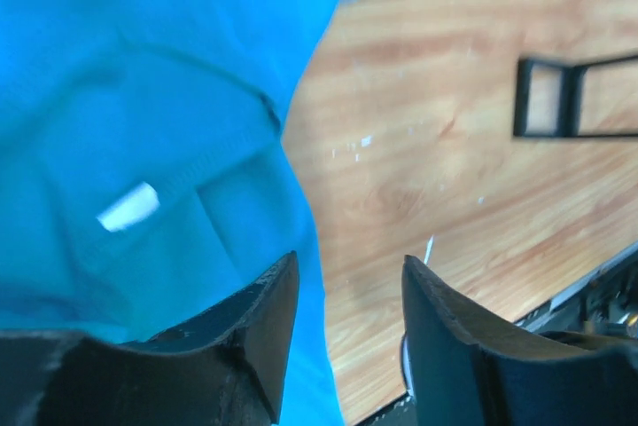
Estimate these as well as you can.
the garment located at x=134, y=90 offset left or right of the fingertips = left: 99 millimetres
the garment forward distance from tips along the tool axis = 73 millimetres
